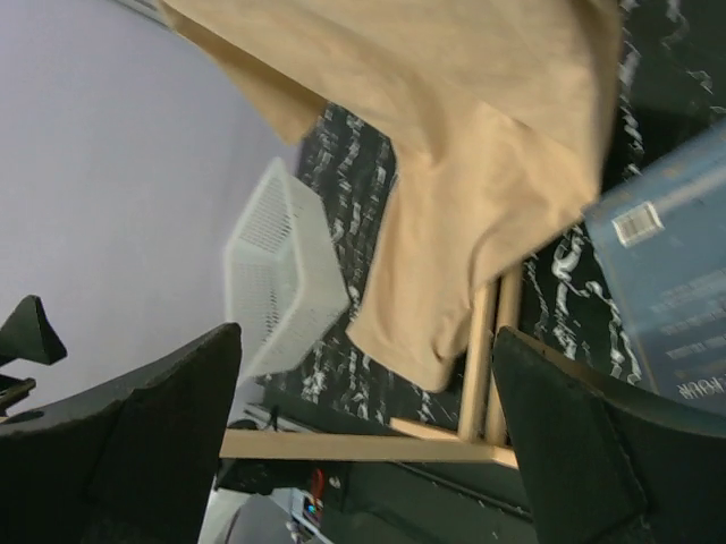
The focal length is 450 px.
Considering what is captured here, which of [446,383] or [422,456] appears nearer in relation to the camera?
[422,456]

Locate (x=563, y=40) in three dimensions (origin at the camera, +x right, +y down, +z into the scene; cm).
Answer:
(12.6, -15.2, 28.3)

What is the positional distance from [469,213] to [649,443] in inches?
15.58

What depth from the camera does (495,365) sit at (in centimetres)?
14.8

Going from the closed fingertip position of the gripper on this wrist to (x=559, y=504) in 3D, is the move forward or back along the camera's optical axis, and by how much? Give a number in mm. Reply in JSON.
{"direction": "back", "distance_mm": 51}

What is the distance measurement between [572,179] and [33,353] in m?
0.55

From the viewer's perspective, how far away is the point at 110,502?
0.08 metres

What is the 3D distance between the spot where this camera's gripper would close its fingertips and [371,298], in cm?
45.5

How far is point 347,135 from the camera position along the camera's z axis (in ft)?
2.69

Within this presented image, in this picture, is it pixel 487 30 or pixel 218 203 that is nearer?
pixel 487 30

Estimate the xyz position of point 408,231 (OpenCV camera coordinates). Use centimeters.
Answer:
(5.4, -5.9, 58.5)

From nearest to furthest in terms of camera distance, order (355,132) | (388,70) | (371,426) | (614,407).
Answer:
(614,407), (388,70), (371,426), (355,132)

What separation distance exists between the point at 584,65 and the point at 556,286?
18.5 cm

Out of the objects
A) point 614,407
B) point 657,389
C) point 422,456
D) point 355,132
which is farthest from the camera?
point 355,132

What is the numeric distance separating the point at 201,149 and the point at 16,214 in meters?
0.34

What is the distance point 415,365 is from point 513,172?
235mm

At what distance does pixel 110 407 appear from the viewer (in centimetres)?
8.1

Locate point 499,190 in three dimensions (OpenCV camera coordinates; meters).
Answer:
(0.126, -0.082, 0.422)

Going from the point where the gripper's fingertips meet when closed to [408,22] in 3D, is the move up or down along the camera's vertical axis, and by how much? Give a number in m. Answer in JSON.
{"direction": "up", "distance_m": 0.215}

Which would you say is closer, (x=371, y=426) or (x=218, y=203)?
(x=371, y=426)

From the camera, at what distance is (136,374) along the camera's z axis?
0.10 metres

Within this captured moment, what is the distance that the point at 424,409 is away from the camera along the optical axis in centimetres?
49.9

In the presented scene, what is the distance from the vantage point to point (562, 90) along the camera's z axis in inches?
12.82

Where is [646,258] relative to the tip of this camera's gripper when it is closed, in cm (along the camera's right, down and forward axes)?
(20.7, -3.3, 17.6)

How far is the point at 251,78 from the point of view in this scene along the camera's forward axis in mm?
518

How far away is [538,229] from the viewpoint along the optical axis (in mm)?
401

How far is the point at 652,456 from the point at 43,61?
3.316 ft
